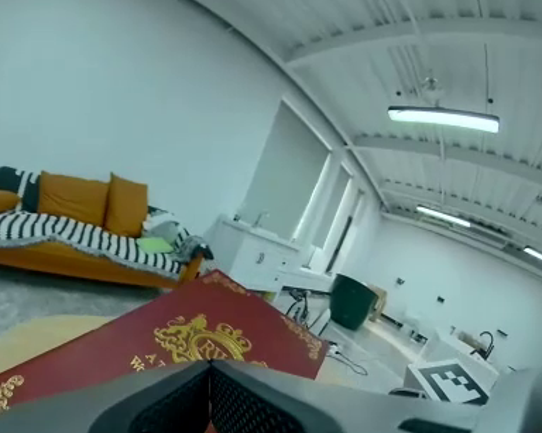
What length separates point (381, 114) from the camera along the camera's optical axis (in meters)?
2.839

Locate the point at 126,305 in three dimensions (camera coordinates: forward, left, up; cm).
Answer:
(110.5, 93.7, -58.1)

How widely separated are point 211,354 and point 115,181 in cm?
167.1

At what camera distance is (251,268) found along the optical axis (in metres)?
2.194

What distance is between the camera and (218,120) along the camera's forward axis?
6.838ft

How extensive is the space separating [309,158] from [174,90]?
7.049 feet

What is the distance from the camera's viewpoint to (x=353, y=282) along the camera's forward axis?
2735mm

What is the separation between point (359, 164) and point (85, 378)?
14.957 ft

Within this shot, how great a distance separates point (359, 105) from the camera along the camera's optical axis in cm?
284.8

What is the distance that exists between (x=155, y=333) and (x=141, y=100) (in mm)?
2028

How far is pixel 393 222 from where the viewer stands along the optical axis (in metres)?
5.225

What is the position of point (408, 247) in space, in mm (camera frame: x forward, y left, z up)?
(4860, -3266, -625)

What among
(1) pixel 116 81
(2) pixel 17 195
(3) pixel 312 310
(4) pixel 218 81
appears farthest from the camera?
(3) pixel 312 310

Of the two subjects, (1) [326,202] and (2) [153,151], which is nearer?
(2) [153,151]

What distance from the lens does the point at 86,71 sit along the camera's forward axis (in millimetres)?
1155

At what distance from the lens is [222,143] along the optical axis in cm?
216.6

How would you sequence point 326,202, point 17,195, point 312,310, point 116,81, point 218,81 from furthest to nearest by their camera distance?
point 326,202 > point 312,310 > point 218,81 > point 116,81 > point 17,195

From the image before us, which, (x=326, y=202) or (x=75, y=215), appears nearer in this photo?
(x=75, y=215)

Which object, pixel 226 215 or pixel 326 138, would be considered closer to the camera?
pixel 226 215

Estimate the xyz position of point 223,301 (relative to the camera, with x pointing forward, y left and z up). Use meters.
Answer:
(0.220, 0.050, -0.094)

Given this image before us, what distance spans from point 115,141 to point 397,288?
580.5 centimetres

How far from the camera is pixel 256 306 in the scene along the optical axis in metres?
0.232

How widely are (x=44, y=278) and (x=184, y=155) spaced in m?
1.573
